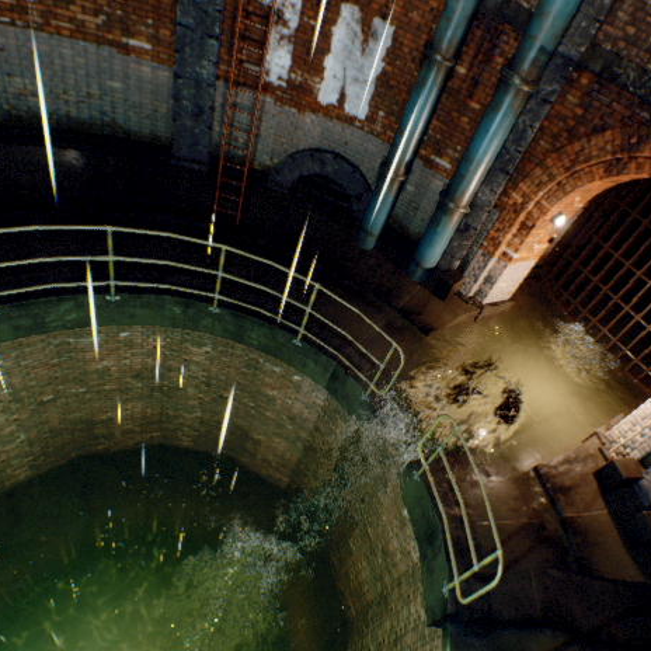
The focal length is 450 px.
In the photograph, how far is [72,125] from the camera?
844cm

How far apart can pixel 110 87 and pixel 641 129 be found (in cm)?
852

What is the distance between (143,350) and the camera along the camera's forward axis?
8.51 m

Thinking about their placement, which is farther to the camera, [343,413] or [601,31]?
[343,413]

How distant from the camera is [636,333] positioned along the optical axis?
36.1ft

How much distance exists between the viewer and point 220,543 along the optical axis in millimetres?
14545

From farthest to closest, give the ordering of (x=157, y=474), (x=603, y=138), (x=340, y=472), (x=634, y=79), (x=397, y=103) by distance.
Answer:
(x=157, y=474)
(x=340, y=472)
(x=397, y=103)
(x=603, y=138)
(x=634, y=79)

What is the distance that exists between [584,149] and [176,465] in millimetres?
11068

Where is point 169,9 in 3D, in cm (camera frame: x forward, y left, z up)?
(748, 244, 505)

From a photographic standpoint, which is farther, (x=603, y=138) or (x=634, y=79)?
(x=603, y=138)

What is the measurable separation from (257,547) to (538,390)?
31.4 ft

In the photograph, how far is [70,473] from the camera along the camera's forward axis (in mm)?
10603

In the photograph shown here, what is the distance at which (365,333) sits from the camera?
7.92 meters

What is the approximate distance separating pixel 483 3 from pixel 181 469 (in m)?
11.6

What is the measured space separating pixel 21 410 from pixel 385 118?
323 inches

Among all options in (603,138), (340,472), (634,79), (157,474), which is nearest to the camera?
(634,79)

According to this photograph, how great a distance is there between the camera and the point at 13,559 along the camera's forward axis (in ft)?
37.6

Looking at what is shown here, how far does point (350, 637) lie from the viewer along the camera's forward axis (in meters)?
8.89

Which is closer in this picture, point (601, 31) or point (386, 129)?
point (601, 31)

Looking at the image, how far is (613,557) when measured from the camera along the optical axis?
5.82 metres

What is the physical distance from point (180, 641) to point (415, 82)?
1563 cm

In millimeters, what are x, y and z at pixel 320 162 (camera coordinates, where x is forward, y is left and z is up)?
(8881, 47, 3211)

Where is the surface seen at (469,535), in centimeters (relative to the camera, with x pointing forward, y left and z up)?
(496, -166, -239)
